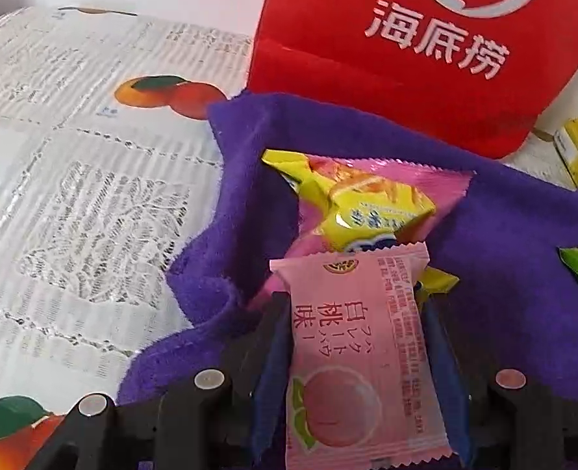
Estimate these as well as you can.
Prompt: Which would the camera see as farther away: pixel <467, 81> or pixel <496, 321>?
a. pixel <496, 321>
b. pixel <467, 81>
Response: b

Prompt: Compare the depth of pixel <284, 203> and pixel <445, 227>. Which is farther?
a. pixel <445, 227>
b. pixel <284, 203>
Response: a

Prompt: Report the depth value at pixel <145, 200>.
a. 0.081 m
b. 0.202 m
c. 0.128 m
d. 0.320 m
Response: b

